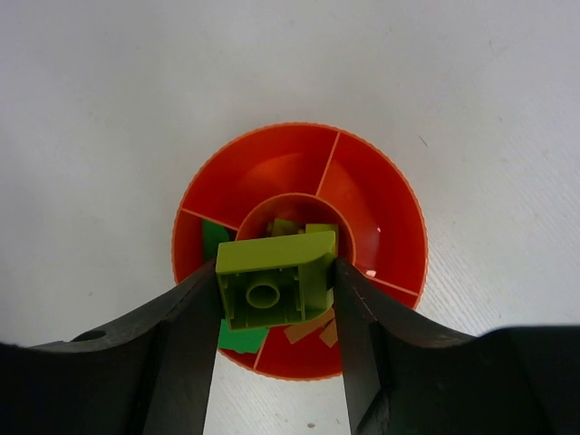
Say the depth of the surface at (28,228). About 0.315 meters
Say the depth of the surface at (54,166). About 0.315 meters
Say the depth of the surface at (66,215). About 0.313 meters
Say the depth of the surface at (420,73). About 0.297 meters
Say the depth of the surface at (98,74). About 0.316 meters
